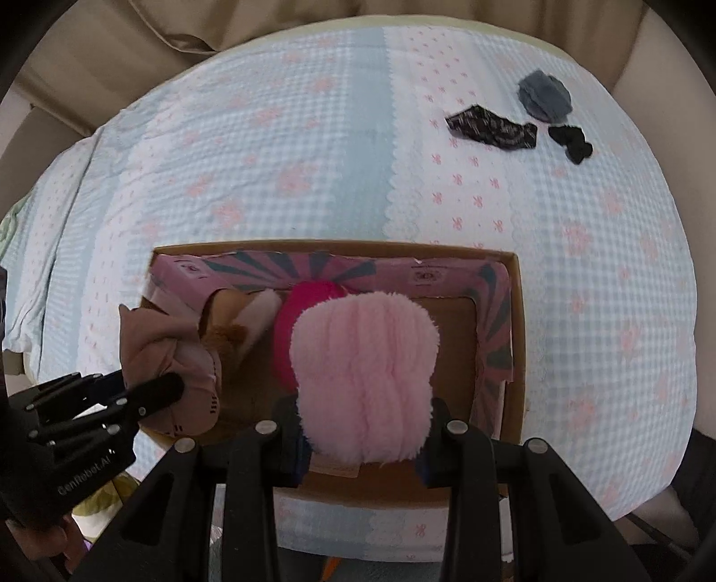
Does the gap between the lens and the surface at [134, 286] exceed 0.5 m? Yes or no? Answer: No.
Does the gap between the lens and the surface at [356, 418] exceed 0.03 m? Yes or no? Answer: Yes.
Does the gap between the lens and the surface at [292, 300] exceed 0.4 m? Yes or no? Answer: No.
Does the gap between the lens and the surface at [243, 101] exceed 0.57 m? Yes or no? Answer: No.
